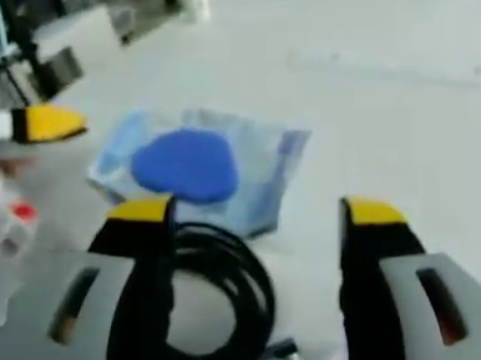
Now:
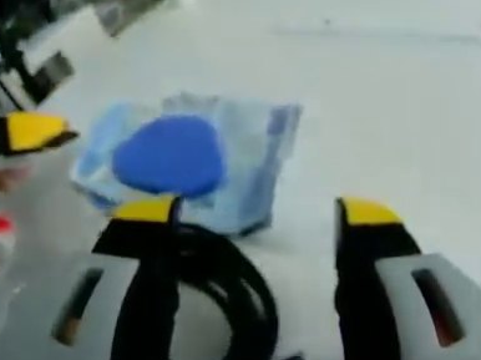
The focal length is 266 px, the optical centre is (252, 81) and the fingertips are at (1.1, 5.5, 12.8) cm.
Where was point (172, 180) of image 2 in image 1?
[187, 186]
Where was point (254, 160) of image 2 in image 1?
[264, 173]
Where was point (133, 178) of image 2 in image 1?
[151, 182]
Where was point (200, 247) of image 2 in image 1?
[209, 245]
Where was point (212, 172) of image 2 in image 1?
[226, 183]
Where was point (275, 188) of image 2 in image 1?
[282, 198]
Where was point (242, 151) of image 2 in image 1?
[253, 165]
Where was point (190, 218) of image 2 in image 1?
[200, 219]
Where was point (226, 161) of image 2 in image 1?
[238, 173]
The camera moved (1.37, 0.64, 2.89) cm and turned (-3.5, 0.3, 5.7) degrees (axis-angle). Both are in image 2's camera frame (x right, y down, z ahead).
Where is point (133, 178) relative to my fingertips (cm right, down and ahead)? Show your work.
Match in image 1: (151, 182)
Lens distortion: too large to triangulate
Estimated depth ≈ 18.8 cm
Right of the camera ≈ -9.6 cm
Down from the camera ≈ 7.8 cm
From the fingertips = (right, down, depth) - fingertips = (-9.6, 7.8, 18.8) - (1.1, 5.5, 12.8) = (-10.7, 2.3, 6.0) cm
If I closed now, would that point be between the fingertips? no
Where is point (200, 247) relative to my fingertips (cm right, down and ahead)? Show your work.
Match in image 1: (209, 245)
Lens distortion: too large to triangulate
Estimated depth ≈ 13.3 cm
Right of the camera ≈ -3.1 cm
Down from the camera ≈ 9.8 cm
From the fingertips = (right, down, depth) - fingertips = (-3.1, 9.8, 13.3) - (1.1, 5.5, 12.8) = (-4.2, 4.3, 0.5) cm
If I closed now, would that point be between the fingertips? no
